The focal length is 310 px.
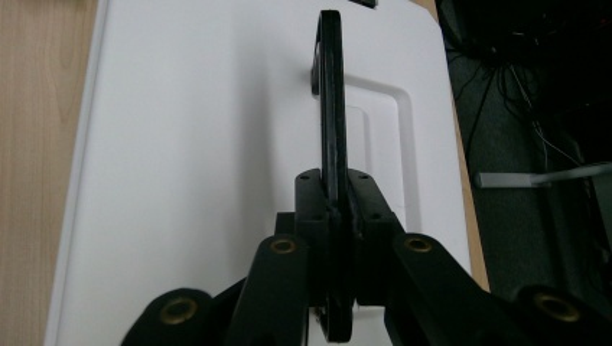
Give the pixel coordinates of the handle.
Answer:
(332, 108)

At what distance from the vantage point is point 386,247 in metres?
0.077

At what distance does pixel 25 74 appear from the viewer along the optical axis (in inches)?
10.39

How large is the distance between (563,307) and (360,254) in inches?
1.54

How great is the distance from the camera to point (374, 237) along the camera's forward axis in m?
0.076

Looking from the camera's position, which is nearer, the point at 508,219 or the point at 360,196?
the point at 360,196

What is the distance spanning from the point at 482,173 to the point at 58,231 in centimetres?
146.2

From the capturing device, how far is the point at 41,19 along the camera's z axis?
0.275 m

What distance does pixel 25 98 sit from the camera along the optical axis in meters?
0.261

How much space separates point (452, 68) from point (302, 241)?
1582 mm

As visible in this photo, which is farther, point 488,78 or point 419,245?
point 488,78

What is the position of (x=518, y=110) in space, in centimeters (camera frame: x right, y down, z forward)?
(106.4, -31.2, 155.2)

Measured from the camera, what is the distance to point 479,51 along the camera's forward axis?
1.432 m

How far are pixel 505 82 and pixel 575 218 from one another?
0.791 metres

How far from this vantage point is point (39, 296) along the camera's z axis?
0.244 metres

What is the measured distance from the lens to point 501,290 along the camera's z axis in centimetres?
131.2

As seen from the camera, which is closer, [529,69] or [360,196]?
[360,196]

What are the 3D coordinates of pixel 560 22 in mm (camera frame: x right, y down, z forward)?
(1162, -686, 1420)
